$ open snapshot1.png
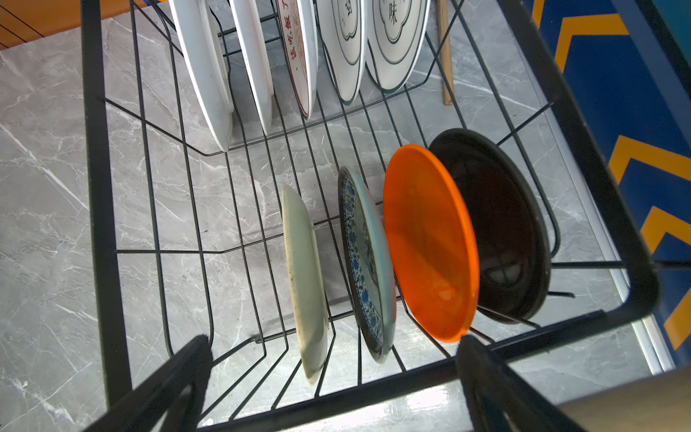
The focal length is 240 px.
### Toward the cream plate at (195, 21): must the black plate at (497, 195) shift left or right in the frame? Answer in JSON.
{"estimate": "left"}

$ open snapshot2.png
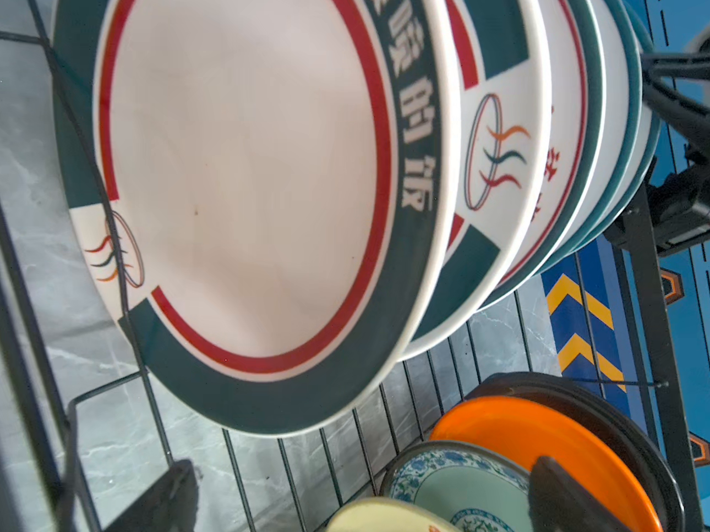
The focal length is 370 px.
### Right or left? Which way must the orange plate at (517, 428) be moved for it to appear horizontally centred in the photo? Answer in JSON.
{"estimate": "left"}

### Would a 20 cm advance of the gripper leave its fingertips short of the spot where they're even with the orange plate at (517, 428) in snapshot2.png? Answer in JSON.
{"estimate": false}

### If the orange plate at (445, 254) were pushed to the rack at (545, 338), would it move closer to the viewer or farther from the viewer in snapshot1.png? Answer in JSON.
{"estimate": "closer"}

